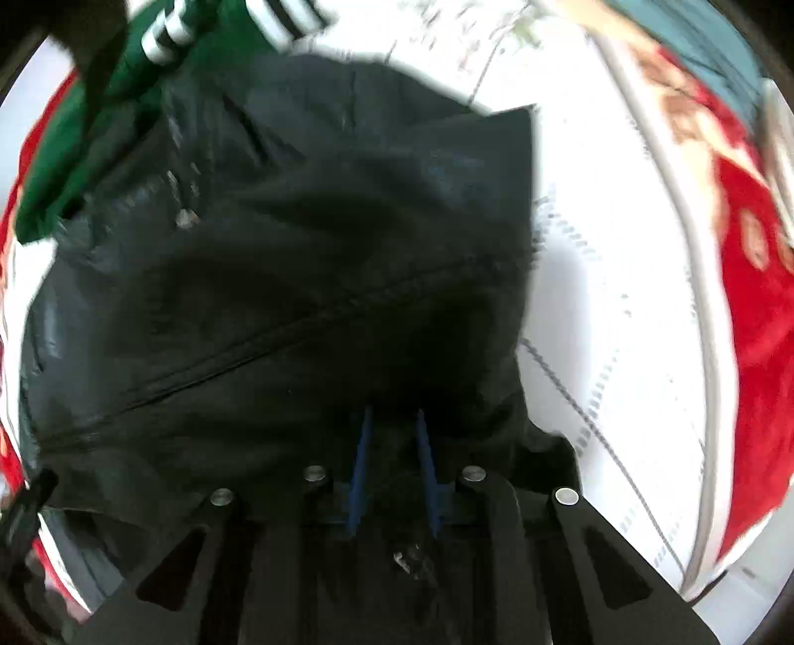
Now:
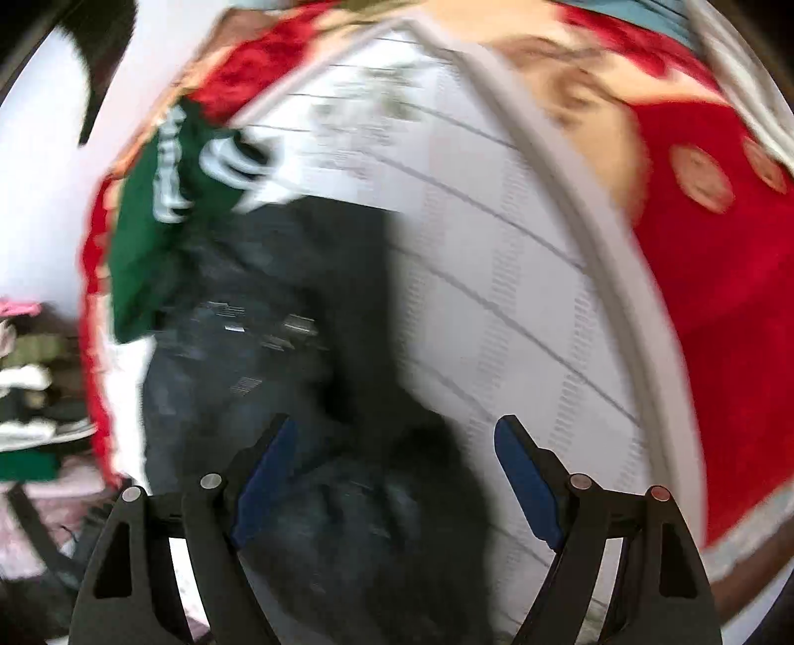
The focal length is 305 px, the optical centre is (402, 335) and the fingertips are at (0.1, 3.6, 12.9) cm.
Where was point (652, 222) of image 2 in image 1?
[729, 259]
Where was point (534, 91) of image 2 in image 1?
[657, 101]
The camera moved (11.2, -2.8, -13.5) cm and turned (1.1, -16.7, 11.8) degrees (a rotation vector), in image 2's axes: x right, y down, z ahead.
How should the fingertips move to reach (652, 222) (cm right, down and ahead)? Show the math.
Same point in image 1: (729, 259)
Lens distortion: too large to triangulate
Depth ≈ 14.4 cm
Right of the camera ≈ 17.1 cm
Down from the camera ≈ -7.7 cm
Offset = (right, down, depth) − fingertips = (17.1, -7.7, 14.4) − (0.1, 3.6, 12.9) = (17.0, -11.3, 1.5) cm
If I closed now, would that point be between the fingertips? no
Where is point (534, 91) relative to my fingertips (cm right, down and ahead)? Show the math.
Same point in image 1: (657, 101)
Lens distortion: too large to triangulate
Depth ≈ 16.3 cm
Right of the camera ≈ 10.3 cm
Down from the camera ≈ -19.0 cm
Offset = (right, down, depth) − fingertips = (10.3, -19.0, 16.3) − (0.1, 3.6, 12.9) = (10.2, -22.6, 3.4) cm
If I closed now, would that point be between the fingertips? no
